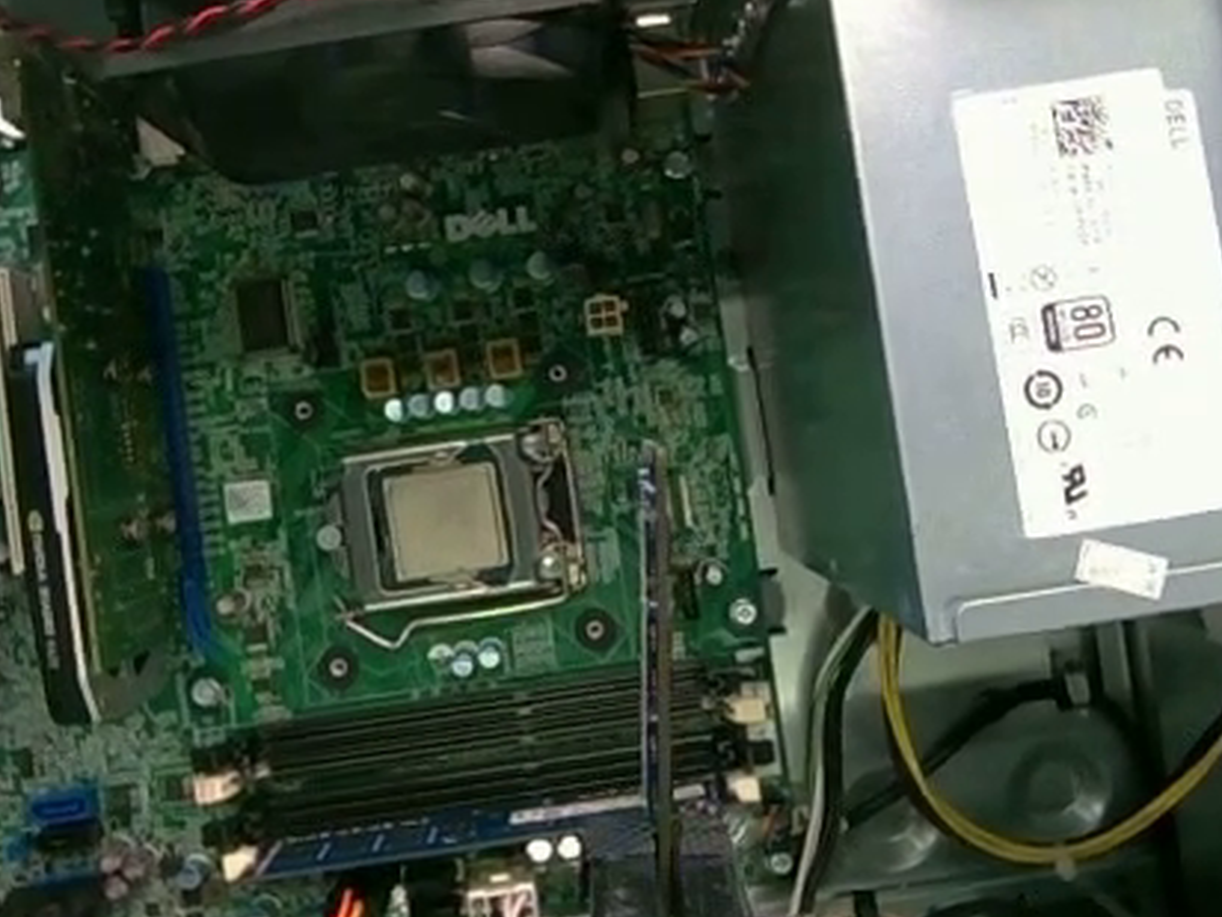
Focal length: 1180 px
If you edit the photo so the blue strip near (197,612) and the processor socket trade places, would the processor socket then be on the left or right of the blue strip? Answer: left
If a robot sorting these two by position mixed up its rule and ordered them right-to-left instead of left-to-right, which comes first, the processor socket or the blue strip? Answer: the processor socket
